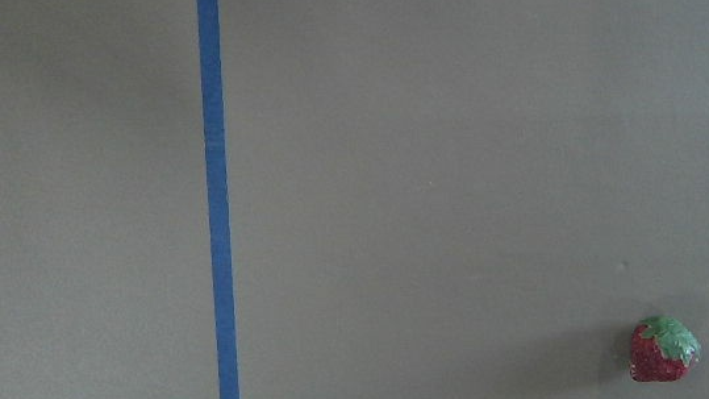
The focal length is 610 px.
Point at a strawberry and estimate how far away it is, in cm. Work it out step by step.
Position in the image: (664, 346)
Edge pixels: (632, 348), (700, 348)
Span in pixels = 700 − 632 = 68 px
Actual span ≈ 3.2 cm
Depth = focal length × actual span ÷ span in pixels = 610 × 3.2 ÷ 68 = 28.7 cm
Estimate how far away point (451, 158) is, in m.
0.305
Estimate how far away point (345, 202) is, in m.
0.304
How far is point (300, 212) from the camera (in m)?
0.304
